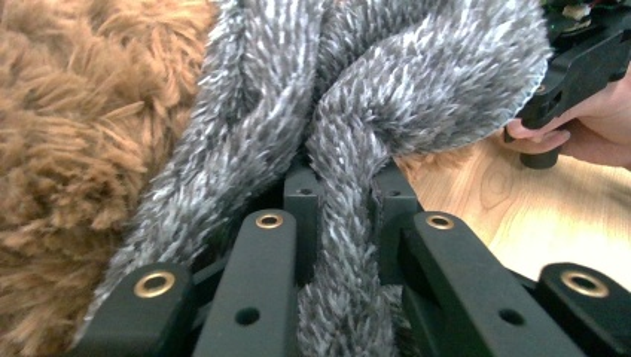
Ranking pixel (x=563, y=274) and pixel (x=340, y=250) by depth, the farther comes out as pixel (x=340, y=250).
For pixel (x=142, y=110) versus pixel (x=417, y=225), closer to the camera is pixel (x=417, y=225).
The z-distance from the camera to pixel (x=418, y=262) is 72mm.
